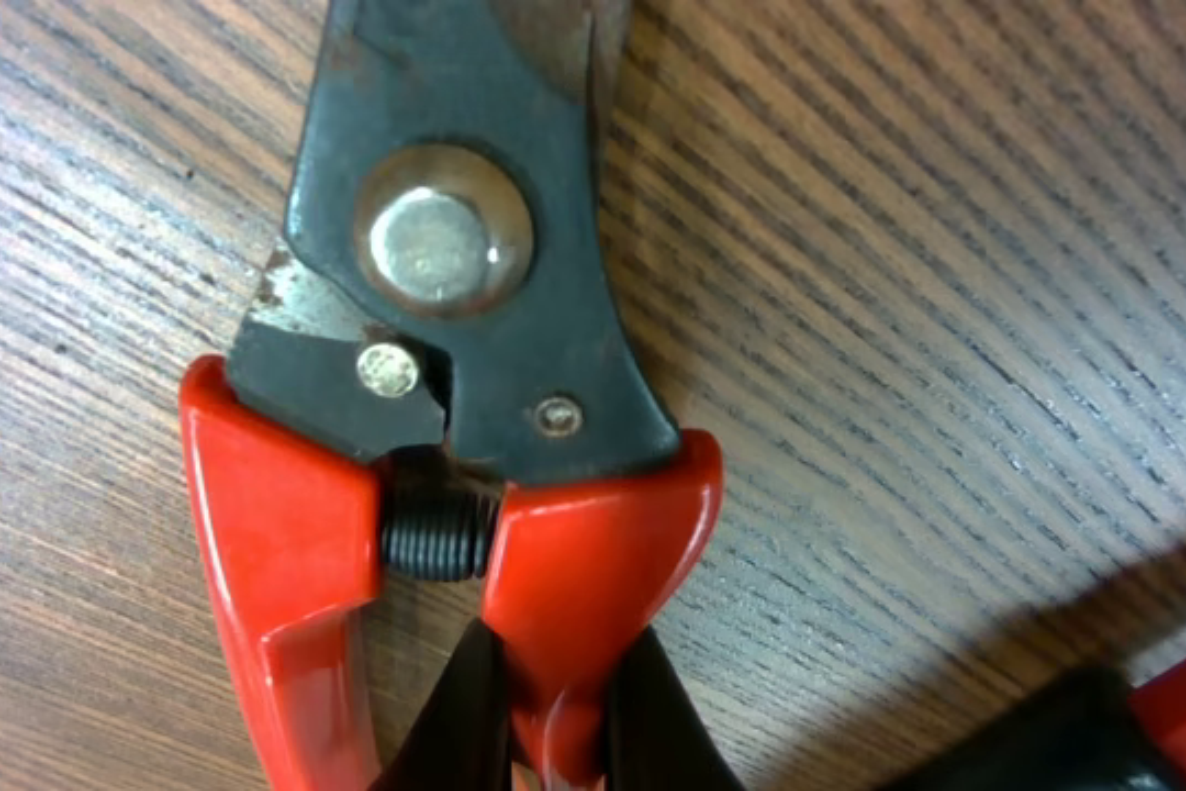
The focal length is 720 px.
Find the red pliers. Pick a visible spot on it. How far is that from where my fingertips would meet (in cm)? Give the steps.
Where the fingertips would meet: at (558, 650), depth ≈ 9.5 cm
Red pliers: at (429, 431), depth ≈ 6.7 cm
Ahead = object depth − fingertip depth = 6.7 − 9.5 = -2.8 cm
Right of the fingertips ≈ -1.2 cm
Down from the fingertips ≈ -3.1 cm
Total distance = √(ahead² + right² + down²) = √((-2.8)² + (-1.2)² + (-3.1)²) = 4.3 cm
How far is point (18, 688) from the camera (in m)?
0.114
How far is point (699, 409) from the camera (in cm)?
7.6
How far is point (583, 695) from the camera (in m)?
0.080
